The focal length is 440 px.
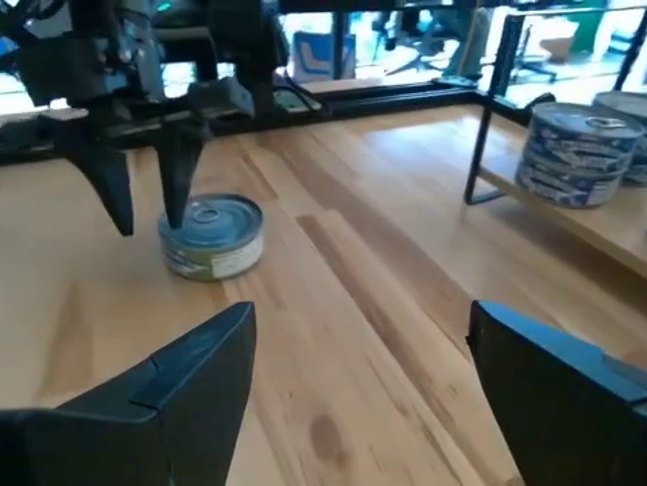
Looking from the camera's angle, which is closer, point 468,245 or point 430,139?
point 468,245

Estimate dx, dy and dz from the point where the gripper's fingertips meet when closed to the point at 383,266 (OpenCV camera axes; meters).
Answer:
(0.039, 0.001, 0.264)

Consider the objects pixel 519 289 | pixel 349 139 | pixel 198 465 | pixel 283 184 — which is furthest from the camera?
pixel 349 139

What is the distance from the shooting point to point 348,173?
515mm

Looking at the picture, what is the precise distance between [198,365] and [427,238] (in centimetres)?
35.9

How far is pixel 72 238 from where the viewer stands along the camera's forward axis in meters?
0.392

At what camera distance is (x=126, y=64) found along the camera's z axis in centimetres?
28.1

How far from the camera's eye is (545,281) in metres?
0.363

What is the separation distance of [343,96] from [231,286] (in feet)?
1.438

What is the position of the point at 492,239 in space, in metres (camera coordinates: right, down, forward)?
(0.159, -0.003, 0.410)

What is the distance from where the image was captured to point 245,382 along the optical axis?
0.095m

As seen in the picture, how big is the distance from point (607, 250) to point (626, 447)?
1.100 feet

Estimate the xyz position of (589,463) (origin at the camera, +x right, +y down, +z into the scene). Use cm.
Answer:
(4.0, 3.3, 6.5)

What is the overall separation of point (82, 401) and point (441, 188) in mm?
467

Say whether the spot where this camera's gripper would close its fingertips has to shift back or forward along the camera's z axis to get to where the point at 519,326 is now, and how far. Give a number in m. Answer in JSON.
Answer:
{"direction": "back", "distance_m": 0.021}

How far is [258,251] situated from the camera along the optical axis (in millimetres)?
366

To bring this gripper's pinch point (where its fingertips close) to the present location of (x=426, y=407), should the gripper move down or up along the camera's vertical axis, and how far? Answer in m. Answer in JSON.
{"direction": "down", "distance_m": 0.080}

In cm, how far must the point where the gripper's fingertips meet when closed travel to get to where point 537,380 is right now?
4.2

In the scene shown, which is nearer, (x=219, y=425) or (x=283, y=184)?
(x=219, y=425)

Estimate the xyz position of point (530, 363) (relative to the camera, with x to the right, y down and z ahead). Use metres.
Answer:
(0.038, 0.022, 0.079)

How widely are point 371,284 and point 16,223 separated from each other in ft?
1.097

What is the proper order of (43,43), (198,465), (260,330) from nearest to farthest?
(198,465) → (43,43) → (260,330)

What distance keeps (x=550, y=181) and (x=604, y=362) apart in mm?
336

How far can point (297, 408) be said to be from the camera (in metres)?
0.259

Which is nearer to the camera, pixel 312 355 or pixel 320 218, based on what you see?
pixel 312 355

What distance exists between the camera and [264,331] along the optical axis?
1.014 feet

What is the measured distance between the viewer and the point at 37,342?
0.963 feet
